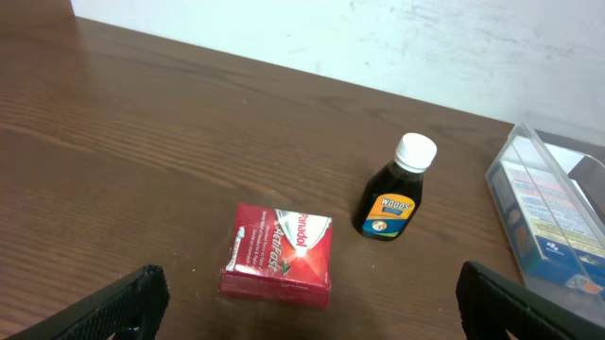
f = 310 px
### Someone directly in front of the camera, looking back at it, wants to face the white cap at column 417, row 147. Should they turn left or right?
left

### From the camera's view, which side of the gripper is the white cap at column 417, row 147 not on, right or left?
left

